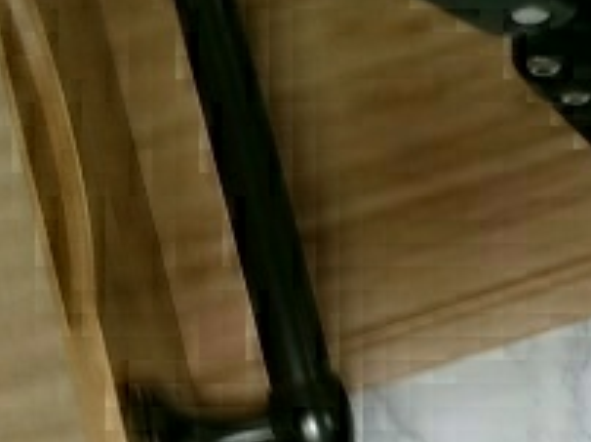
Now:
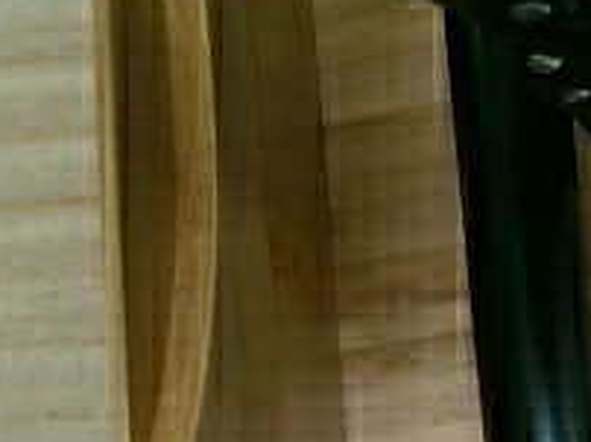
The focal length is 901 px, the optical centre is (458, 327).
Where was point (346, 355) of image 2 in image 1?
[169, 271]
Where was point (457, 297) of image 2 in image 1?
[230, 231]
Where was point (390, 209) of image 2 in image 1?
[182, 182]
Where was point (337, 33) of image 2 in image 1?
[135, 75]
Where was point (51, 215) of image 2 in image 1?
out of view
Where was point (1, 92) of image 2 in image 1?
out of view
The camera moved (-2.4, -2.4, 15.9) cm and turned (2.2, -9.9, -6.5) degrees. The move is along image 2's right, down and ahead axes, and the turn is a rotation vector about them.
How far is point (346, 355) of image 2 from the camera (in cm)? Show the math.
Match in image 1: (169, 271)
Lens distortion: small
With the camera's turn undone = (169, 271) rotated by (-2.2, 9.9, 6.5) degrees = (339, 285)
Disparity in y = 285 − 355 = -70 px
Pixels from centre = 285 − 327 = -42 px
Depth = (focal length × move down − pixels from centre × move ahead) / disparity = (901 × (-2.4) − (-42) × 15.9) / (-70) = (-2162.4 − (-667.8)) / (-70) = -1494.6 / (-70) = 21.4 cm
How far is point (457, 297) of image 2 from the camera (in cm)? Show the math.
Match in image 1: (230, 231)
Lens distortion: small
With the camera's turn undone = (230, 231) rotated by (-2.2, 9.9, 6.5) degrees = (400, 252)
Disparity in x = 400 − 457 = -57 px
Pixels from centre = 400 − 458 = -58 px
Depth = (focal length × move right − pixels from centre × move ahead) / disparity = (901 × (-2.4) − (-58) × 15.9) / (-57) = (-2162.4 − (-922.2)) / (-57) = -1240.2 / (-57) = 21.8 cm
